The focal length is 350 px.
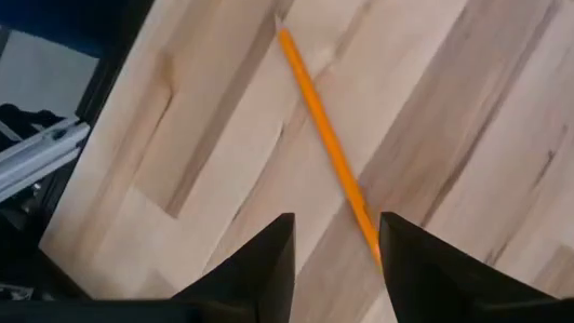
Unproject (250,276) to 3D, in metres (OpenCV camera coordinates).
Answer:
(-0.007, 0.022, 0.066)

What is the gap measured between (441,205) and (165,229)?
0.577ft

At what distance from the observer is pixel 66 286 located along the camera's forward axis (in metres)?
0.274

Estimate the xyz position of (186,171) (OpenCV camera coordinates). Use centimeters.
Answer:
(-6.6, 0.7, 23.7)

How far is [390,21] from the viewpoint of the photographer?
19.1 cm

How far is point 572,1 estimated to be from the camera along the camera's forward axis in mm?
161

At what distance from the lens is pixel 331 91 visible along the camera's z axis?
20.3cm

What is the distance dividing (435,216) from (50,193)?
10.98 inches

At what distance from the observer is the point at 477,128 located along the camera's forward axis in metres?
0.174

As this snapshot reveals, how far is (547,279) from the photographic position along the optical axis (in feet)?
0.531

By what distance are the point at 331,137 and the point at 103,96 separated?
174 millimetres

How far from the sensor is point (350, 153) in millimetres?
198

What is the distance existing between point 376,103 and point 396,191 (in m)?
0.050

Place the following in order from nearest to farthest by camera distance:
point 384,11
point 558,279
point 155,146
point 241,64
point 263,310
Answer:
point 263,310 < point 558,279 < point 384,11 < point 241,64 < point 155,146

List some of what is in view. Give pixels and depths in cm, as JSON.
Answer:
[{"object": "orange pencil", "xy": [329, 146], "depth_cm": 19.8}]

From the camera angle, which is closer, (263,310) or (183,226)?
(263,310)

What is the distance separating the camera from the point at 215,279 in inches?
2.56

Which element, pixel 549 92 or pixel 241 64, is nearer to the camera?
pixel 549 92
